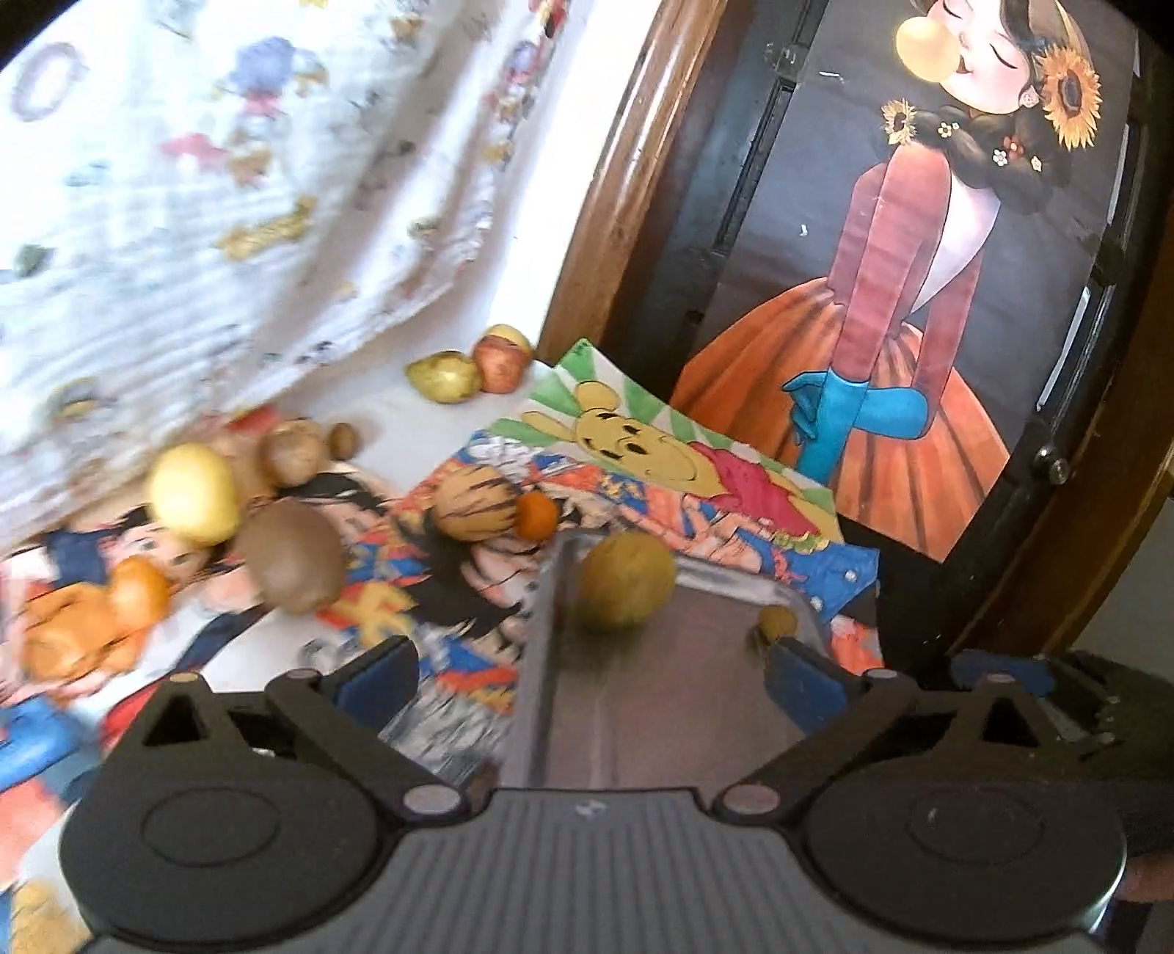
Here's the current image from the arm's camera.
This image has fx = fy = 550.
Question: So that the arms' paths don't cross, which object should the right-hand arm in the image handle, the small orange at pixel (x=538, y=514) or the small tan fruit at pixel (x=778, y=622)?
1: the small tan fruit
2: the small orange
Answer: 1

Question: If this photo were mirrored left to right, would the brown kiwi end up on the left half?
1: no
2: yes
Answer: 1

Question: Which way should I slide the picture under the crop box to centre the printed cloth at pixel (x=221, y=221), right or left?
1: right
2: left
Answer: 1

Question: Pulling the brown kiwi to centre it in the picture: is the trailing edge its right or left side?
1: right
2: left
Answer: 2

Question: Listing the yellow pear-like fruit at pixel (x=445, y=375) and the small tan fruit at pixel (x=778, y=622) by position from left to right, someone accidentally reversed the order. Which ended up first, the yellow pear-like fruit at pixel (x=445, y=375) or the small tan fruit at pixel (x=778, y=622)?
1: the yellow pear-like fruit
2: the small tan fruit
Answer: 2

